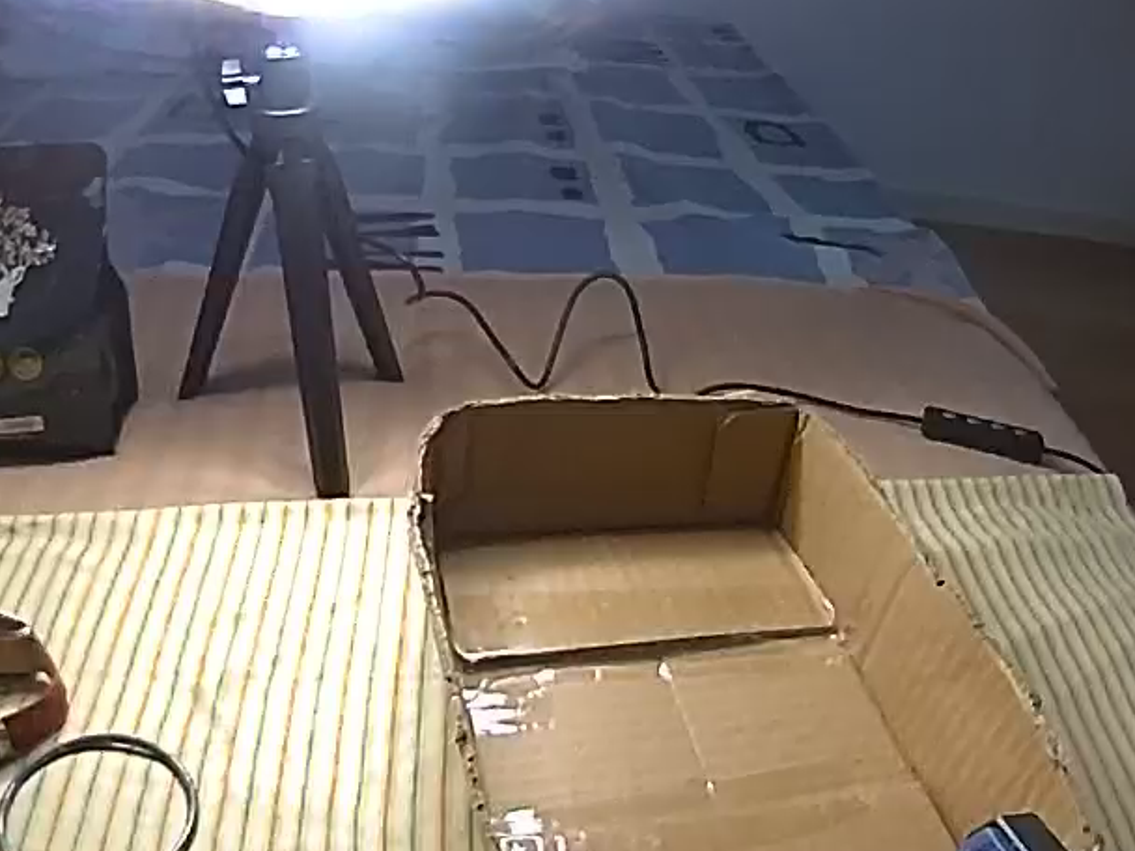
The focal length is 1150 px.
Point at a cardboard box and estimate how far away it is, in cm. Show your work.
Location: (736, 730)
Opposite edges: (466, 753), (984, 639)
Size in the image = √((984 − 466)² + (753 − 639)²) = 530 px
Real size ≈ 18.2 cm
Depth = focal length × real size / size in the image = 1150 × 18.2 / 530 = 39.5 cm
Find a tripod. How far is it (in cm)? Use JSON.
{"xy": [280, 157], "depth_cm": 49.1}
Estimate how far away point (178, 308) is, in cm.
68.9
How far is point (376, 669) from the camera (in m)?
0.426
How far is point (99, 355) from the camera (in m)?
0.522
